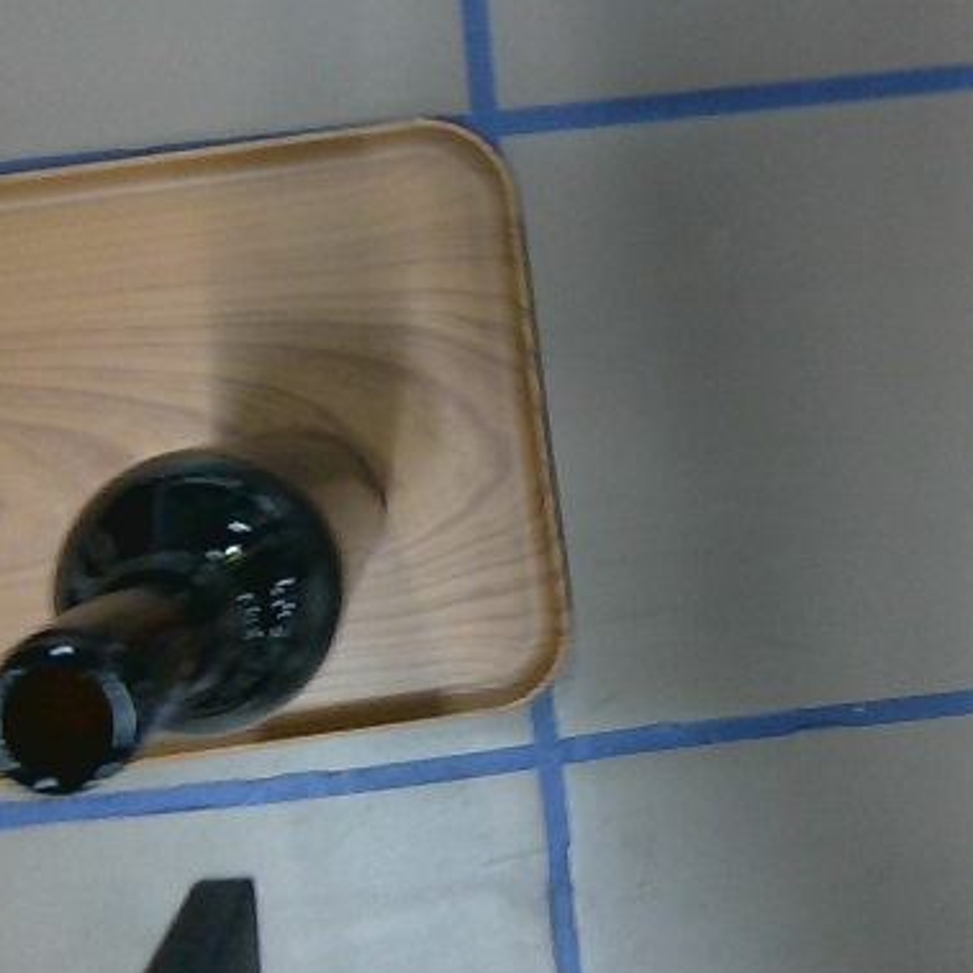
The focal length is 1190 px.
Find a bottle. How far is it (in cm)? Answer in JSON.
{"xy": [201, 573], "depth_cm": 31.7}
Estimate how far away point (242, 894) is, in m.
0.142
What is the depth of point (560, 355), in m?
0.463
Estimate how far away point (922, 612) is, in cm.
47.5
